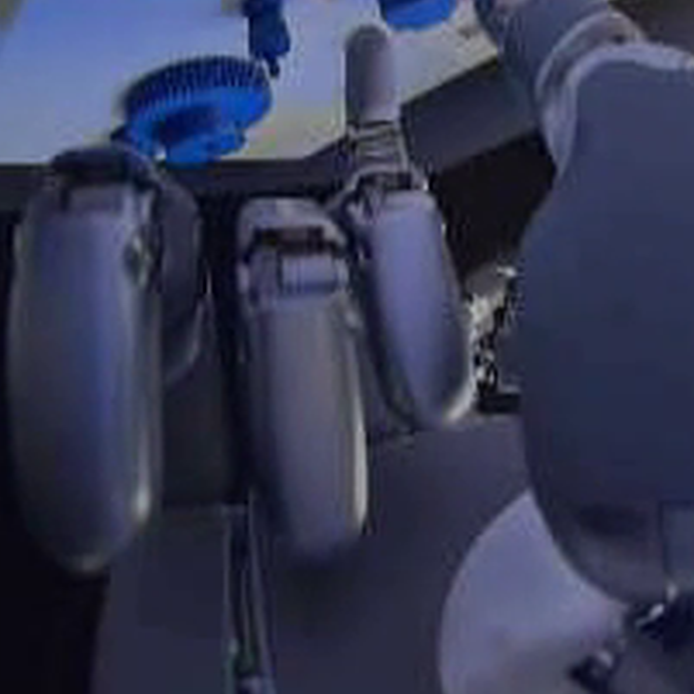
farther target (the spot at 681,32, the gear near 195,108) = spot at 681,32
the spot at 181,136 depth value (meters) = 0.177
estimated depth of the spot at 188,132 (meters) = 0.176
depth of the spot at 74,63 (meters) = 0.138
